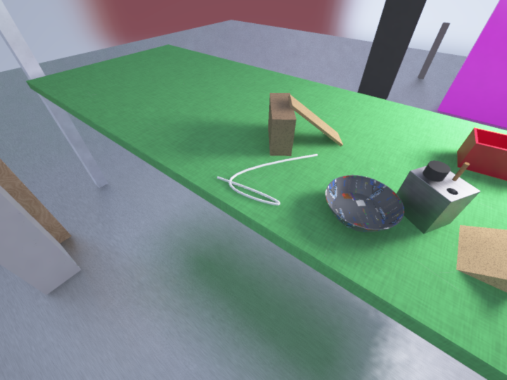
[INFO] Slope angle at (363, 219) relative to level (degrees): 0 degrees
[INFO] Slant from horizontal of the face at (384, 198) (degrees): 58 degrees
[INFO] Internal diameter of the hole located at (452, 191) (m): 0.015 m
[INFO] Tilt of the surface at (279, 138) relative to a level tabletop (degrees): 90 degrees
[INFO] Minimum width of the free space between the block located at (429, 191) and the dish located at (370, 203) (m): 0.007 m
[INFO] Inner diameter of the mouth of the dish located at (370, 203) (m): 0.124 m
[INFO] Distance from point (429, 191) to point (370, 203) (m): 0.094 m
